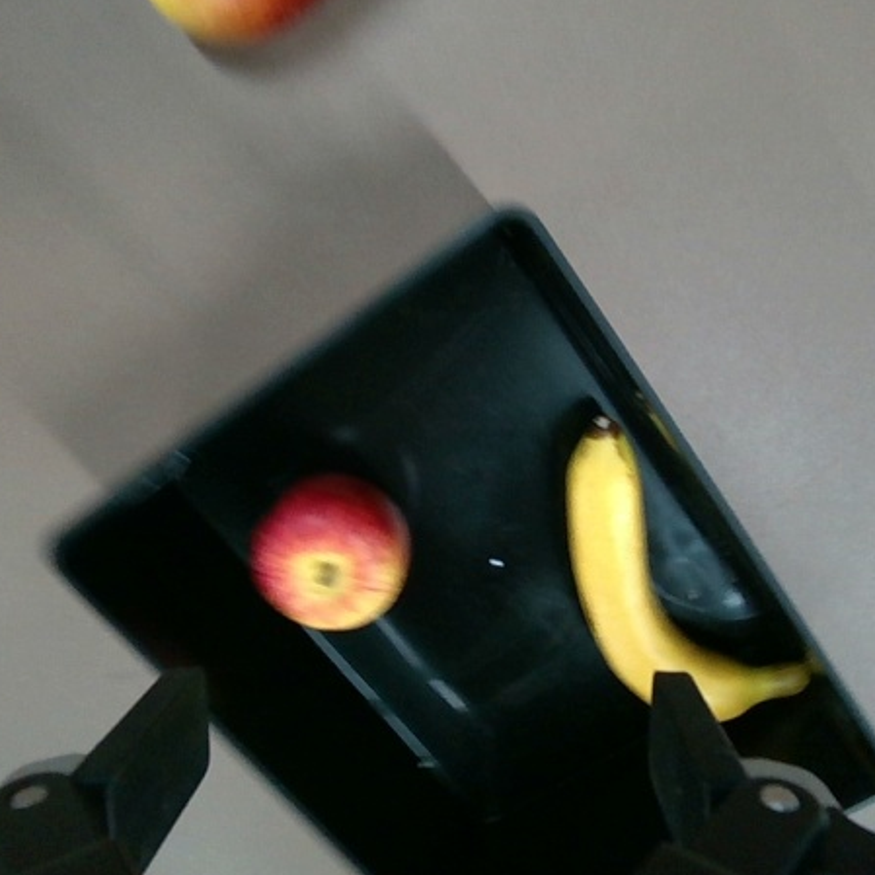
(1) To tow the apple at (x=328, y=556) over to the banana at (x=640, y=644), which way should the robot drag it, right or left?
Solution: Right
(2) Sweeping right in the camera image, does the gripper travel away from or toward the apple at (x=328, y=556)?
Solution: Away from
